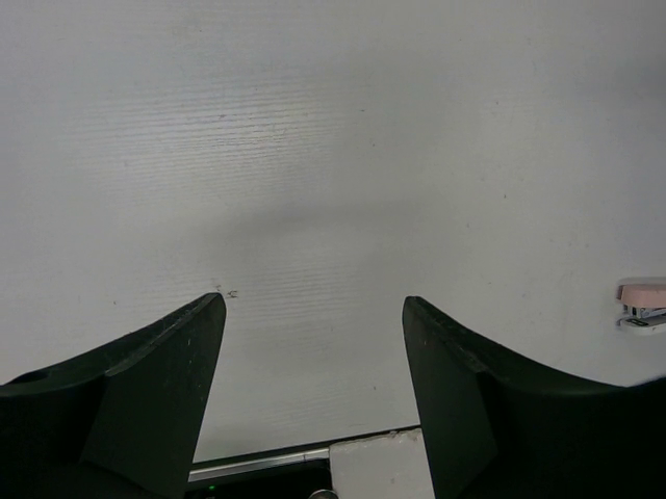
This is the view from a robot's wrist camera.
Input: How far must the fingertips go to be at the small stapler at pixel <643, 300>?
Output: approximately 340mm
